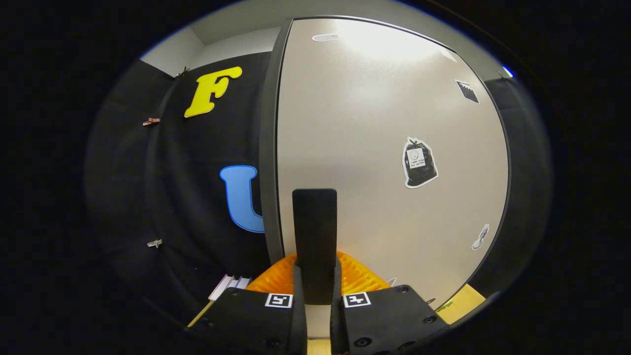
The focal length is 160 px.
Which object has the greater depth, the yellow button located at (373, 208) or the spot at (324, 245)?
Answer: not in view
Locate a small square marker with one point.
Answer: (279, 300)
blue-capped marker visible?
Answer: no
